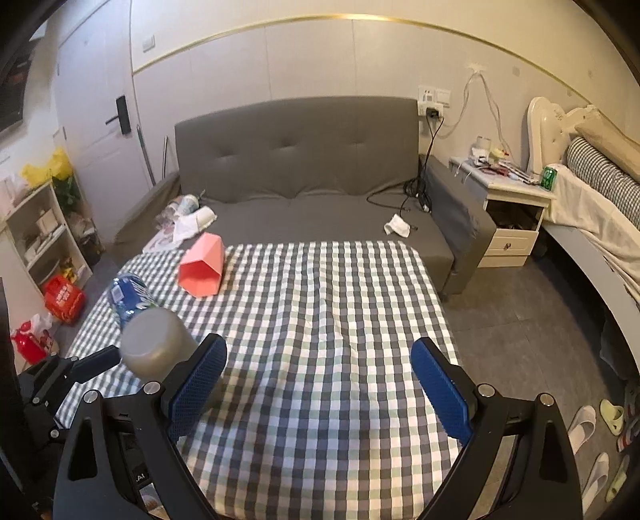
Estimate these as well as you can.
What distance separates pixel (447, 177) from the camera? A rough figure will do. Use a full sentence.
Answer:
The distance from the camera to pixel (447, 177) is 82cm.
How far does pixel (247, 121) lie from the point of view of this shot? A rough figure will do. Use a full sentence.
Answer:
The camera is separated from pixel (247, 121) by 92cm.
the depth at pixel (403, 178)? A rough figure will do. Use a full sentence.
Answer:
The camera is separated from pixel (403, 178) by 101cm.
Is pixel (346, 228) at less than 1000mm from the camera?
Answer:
yes
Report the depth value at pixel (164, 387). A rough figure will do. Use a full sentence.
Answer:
The distance from the camera to pixel (164, 387) is 7cm.
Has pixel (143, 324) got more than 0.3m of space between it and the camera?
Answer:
no
